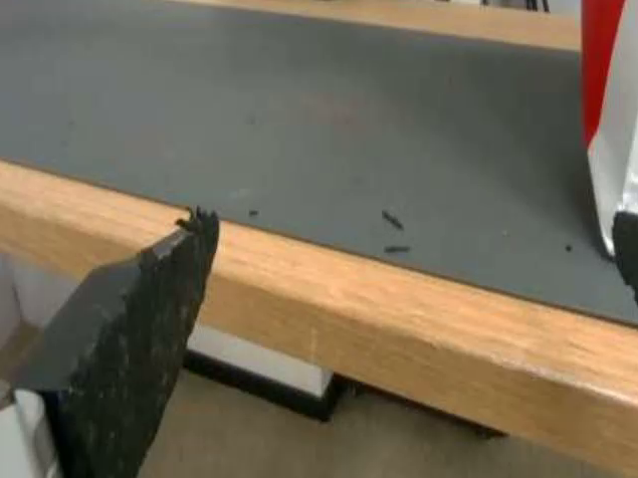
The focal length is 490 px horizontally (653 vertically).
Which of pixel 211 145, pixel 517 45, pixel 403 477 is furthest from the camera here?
pixel 403 477

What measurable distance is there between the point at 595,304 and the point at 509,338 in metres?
0.042

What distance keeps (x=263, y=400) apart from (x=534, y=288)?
3.742 ft

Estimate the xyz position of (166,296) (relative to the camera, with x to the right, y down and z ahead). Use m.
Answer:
(-0.033, 0.009, 0.112)

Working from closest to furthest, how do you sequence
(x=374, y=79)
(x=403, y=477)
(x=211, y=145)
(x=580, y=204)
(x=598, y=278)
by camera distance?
(x=598, y=278) < (x=580, y=204) < (x=211, y=145) < (x=374, y=79) < (x=403, y=477)

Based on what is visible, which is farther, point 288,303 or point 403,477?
point 403,477

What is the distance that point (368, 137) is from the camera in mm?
324

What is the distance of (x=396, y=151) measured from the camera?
0.307 m

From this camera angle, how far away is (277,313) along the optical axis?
228 mm

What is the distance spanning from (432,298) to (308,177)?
0.105 m

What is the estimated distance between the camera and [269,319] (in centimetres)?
23.1

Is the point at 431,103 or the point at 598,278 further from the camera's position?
the point at 431,103

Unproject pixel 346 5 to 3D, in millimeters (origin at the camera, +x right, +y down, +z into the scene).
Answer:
(41, -253, 705)

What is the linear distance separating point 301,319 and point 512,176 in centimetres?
14.4

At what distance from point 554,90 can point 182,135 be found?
293mm

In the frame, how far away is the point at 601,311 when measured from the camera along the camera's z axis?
0.193 meters

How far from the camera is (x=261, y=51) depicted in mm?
485

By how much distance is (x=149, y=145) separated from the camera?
325 millimetres

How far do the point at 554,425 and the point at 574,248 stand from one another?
0.073 meters

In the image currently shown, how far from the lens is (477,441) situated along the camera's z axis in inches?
45.01

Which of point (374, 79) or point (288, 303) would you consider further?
point (374, 79)

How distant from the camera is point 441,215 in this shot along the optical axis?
252 millimetres

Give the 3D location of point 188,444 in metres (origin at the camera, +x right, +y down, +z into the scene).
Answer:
(-0.301, 0.362, 1.207)
